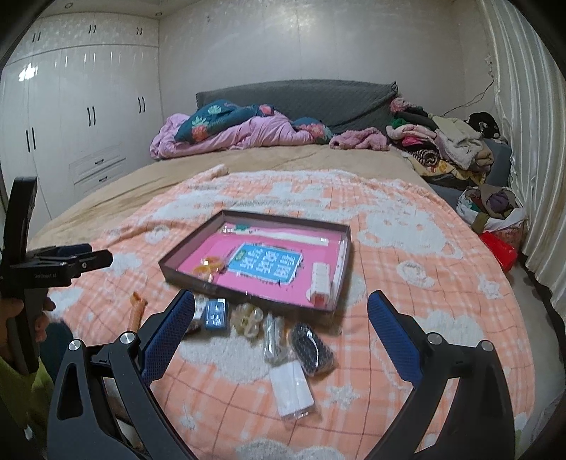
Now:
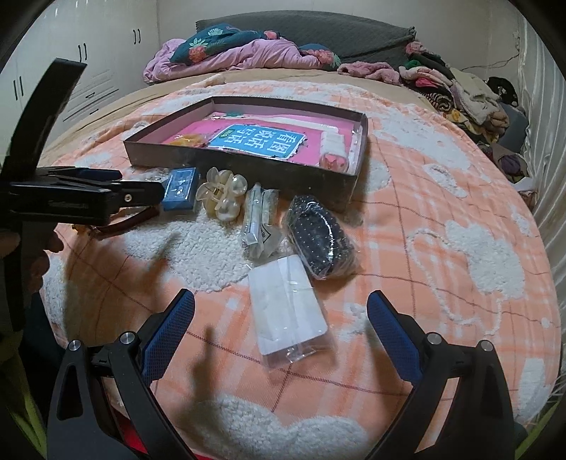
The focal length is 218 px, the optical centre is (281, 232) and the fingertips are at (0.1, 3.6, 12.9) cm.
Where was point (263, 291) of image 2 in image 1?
[279, 383]
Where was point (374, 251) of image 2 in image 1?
[347, 352]
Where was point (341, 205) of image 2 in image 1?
[326, 322]
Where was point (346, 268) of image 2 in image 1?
[327, 367]
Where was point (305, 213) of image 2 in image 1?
[302, 336]
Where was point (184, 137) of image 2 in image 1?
[207, 260]
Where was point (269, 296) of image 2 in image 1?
[282, 386]
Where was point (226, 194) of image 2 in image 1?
[250, 323]
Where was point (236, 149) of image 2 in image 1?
[250, 275]
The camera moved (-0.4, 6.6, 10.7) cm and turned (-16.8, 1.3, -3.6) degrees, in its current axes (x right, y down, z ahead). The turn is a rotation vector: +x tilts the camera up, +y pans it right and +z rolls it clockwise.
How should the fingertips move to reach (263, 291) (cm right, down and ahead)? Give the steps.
Match in image 1: (279, 383)
Lens distortion: too large to triangulate
Depth ~ 13.5 cm
Right of the camera = (x - centre x) * depth / focal length = (263 - 281) * 13.5 / 218 = -1.1 cm
Down from the camera = (y - centre y) * depth / focal length = (291 - 232) * 13.5 / 218 = 3.7 cm
From the fingertips = (right, down, depth) - fingertips = (-1.1, 3.7, 13.5) - (0.1, 3.6, 12.9) = (-1.2, 0.1, 0.6) cm
Between the fingers? maybe
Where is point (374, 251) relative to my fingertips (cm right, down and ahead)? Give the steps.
Match in image 1: (347, 352)
Lens distortion: too large to triangulate
Depth ~ 16.2 cm
Right of the camera ~ 7.4 cm
Down from the camera ~ 1.5 cm
From the fingertips = (right, down, depth) - fingertips = (7.4, 1.5, 16.2) - (0.1, 3.6, 12.9) = (7.3, -2.1, 3.3) cm
Between the fingers? no
